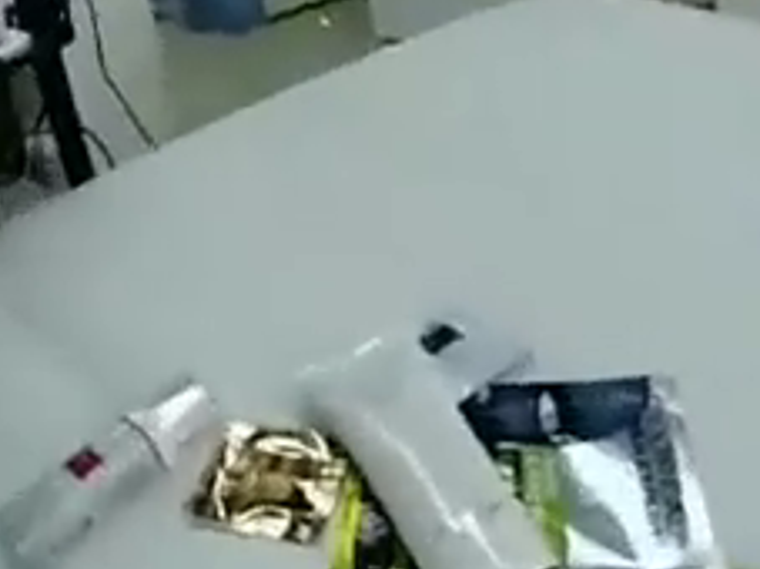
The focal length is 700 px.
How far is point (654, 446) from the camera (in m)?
0.29
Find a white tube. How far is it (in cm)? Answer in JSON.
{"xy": [386, 399], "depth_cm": 30.3}
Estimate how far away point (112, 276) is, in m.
0.45
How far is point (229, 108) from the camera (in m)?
2.65
